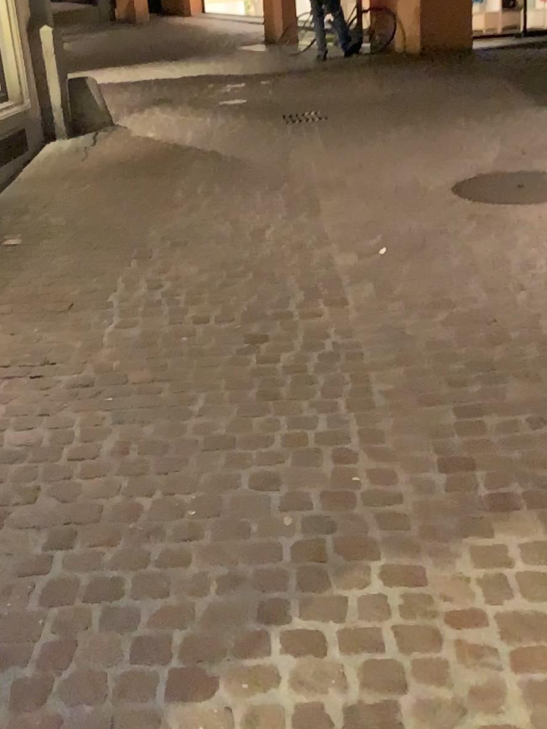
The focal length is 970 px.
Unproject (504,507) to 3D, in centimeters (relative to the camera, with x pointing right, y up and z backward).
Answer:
(58, -36, -247)

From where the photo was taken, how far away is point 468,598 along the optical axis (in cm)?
215

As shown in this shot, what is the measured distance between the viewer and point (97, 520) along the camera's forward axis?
2.52 metres

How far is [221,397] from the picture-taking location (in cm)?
315

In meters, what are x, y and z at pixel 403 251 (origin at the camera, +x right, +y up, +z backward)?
(0.59, 0.52, -4.42)

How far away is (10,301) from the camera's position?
4.10 m

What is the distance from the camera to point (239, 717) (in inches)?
73.6

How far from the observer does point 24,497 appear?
2640 millimetres

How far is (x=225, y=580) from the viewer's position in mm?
2259

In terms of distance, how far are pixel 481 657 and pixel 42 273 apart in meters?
3.02

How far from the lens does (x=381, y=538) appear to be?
93.7 inches

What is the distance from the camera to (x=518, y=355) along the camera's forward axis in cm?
328

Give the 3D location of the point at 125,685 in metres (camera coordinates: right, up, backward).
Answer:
(-0.30, -0.64, -1.96)

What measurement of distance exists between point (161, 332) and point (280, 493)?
1.26 metres
